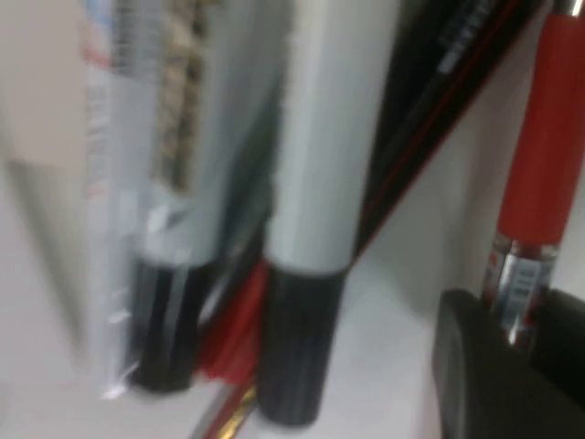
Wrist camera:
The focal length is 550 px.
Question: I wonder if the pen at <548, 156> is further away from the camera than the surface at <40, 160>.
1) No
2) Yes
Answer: 1)

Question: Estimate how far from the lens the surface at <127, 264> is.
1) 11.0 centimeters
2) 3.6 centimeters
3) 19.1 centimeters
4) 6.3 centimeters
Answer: 1)

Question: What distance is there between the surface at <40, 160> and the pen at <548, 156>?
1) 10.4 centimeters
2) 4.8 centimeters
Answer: 1)

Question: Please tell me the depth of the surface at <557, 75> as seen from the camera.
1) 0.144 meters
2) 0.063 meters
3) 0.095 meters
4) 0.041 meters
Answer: 3)

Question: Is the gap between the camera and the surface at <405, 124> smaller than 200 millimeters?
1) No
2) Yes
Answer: 2)

